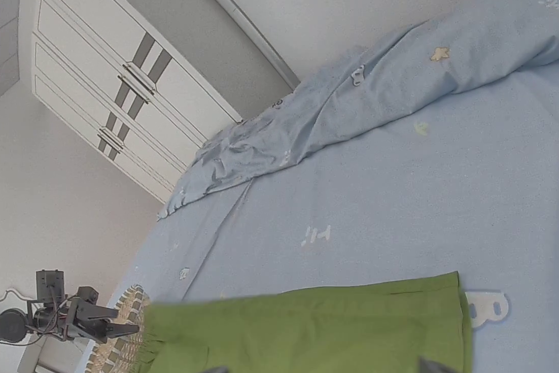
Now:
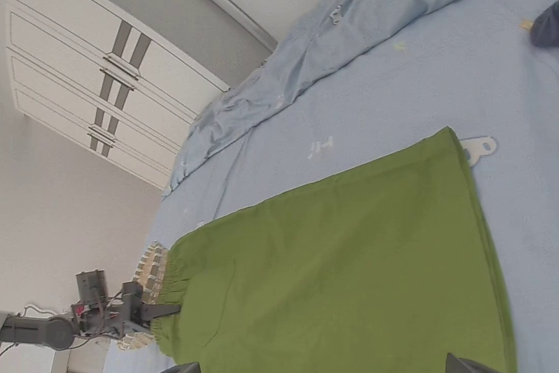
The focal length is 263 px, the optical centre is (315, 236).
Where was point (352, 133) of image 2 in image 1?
[351, 233]
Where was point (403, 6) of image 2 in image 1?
[430, 82]
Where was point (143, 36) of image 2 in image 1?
[164, 52]
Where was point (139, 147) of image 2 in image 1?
[146, 158]
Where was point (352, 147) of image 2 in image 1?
[348, 251]
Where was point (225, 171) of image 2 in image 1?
[219, 220]
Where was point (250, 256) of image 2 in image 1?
[222, 351]
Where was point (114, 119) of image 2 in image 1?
[125, 126]
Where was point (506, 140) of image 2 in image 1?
[520, 307]
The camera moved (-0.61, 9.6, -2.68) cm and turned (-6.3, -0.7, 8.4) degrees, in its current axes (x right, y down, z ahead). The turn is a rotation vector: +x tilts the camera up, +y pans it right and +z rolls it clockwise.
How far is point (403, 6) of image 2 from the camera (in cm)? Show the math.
Same point in image 1: (430, 82)
Lens distortion: too large to triangulate
Estimated depth ~ 35.9 cm
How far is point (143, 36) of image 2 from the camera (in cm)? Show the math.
Same point in image 1: (164, 52)
Lens distortion: too large to triangulate
Estimated depth ~ 92.6 cm
